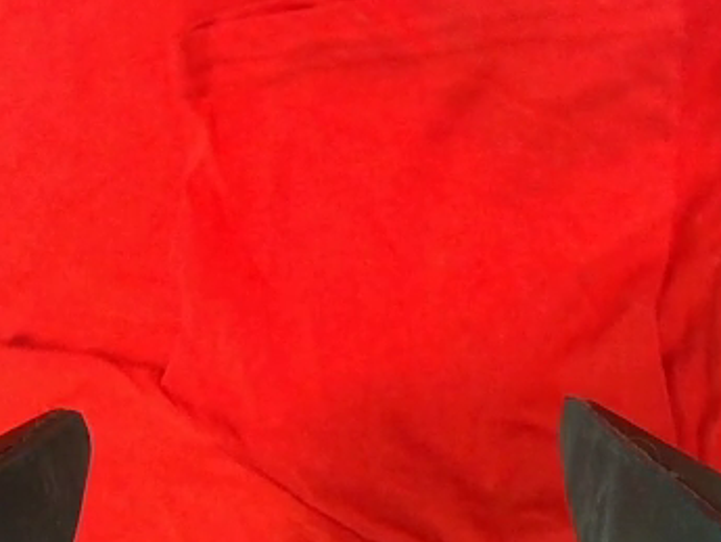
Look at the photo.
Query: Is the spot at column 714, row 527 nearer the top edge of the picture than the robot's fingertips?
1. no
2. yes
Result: 1
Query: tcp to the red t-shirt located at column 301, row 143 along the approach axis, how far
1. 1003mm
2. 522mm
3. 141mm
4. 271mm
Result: 3
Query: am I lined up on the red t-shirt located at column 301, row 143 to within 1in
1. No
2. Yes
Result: 1
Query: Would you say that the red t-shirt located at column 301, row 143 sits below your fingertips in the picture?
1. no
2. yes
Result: 1
